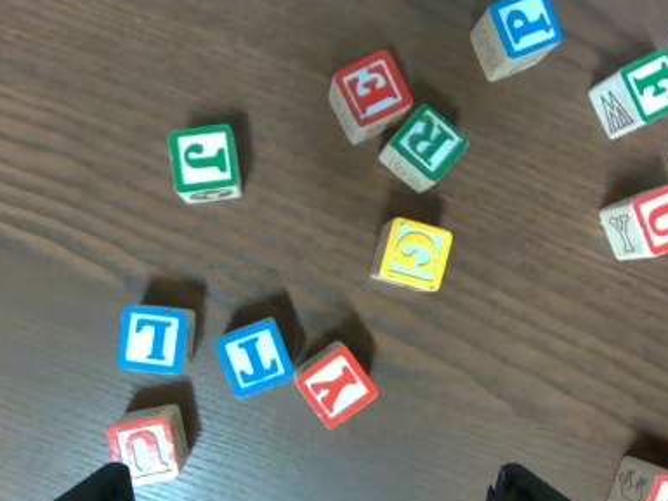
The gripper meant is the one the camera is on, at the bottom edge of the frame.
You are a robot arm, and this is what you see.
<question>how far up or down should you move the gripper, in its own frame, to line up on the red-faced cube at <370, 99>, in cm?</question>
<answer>Up: 3.9 centimetres</answer>
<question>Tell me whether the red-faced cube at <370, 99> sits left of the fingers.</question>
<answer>No</answer>
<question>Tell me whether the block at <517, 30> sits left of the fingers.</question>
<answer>No</answer>
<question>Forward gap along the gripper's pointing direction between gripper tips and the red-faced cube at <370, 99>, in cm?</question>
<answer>21.3 centimetres</answer>
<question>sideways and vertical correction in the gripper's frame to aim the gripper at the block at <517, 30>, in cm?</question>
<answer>Right: 10.2 centimetres, up: 6.9 centimetres</answer>
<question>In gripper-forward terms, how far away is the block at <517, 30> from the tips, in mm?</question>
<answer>232 millimetres</answer>
